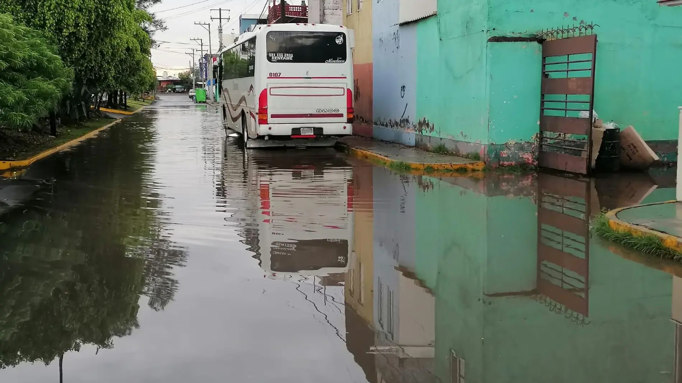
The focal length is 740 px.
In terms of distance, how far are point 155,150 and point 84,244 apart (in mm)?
13383

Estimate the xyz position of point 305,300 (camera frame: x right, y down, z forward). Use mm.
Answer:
(-313, 956, 6465)

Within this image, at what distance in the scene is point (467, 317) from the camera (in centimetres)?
596

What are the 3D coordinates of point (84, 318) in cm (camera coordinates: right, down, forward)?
(-205, 102, 590)

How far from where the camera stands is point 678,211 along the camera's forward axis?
917cm

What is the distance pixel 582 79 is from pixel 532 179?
2096 mm

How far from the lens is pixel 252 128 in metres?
21.5

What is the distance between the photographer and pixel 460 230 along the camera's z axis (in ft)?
30.8

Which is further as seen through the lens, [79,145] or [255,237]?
[79,145]

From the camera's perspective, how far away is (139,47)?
1538 inches

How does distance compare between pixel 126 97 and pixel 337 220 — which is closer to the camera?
pixel 337 220

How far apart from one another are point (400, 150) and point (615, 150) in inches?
235

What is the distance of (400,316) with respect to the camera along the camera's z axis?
6145 millimetres

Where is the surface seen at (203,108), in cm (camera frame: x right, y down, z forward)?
(-1142, -686, 6112)

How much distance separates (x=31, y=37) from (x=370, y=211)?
41.5 feet

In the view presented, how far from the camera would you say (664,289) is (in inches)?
254

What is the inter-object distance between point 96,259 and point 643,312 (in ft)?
17.8

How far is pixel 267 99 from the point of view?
66.4ft

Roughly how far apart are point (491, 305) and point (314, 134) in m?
14.7

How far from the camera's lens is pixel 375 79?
24484 millimetres

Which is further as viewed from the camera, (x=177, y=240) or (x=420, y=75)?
(x=420, y=75)

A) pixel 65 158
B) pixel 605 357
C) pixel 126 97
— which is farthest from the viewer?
pixel 126 97

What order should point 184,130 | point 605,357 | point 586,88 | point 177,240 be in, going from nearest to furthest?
point 605,357 < point 177,240 < point 586,88 < point 184,130
